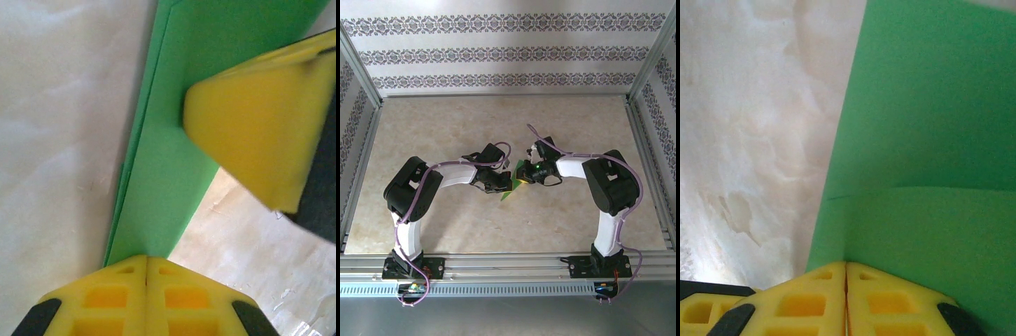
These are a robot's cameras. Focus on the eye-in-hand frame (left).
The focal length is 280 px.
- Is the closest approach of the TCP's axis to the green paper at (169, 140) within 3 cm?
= No
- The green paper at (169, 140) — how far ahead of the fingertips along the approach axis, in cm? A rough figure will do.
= 1
